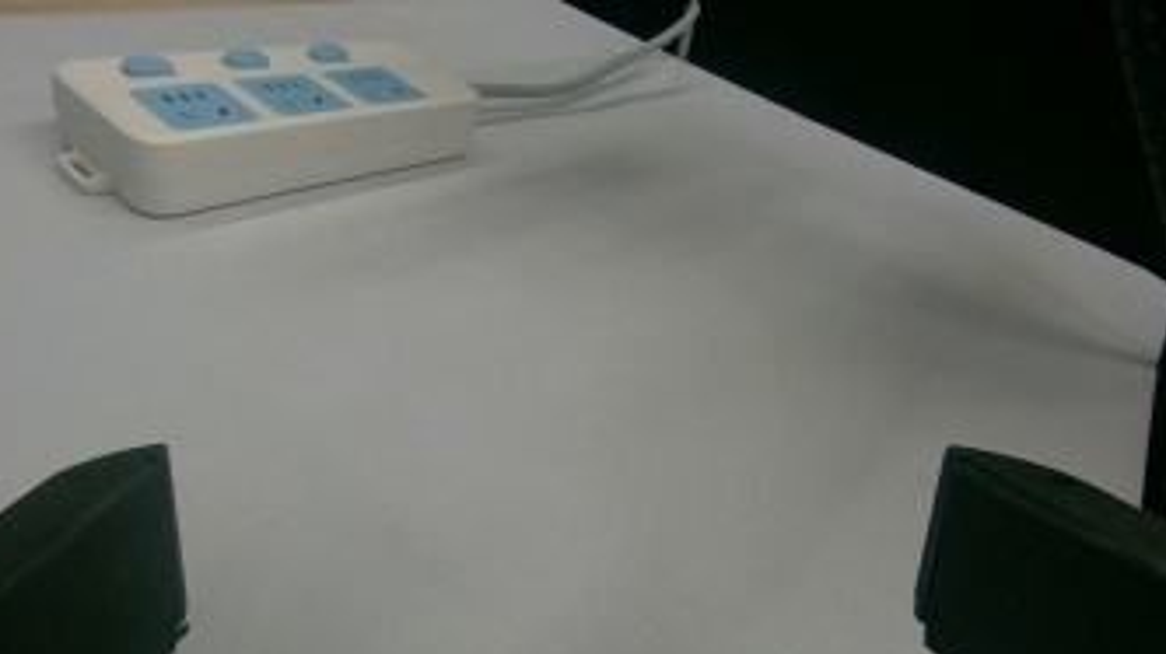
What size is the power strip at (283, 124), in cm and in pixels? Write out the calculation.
True size ≈ 16.5 cm
Edge pixels: (64, 143), (473, 109)
Size in pixels = √((473 - 64)² + (143 - 109)²) = 410 px
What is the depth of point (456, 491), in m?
0.205
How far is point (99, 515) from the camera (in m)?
0.069
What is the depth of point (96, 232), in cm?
25.0
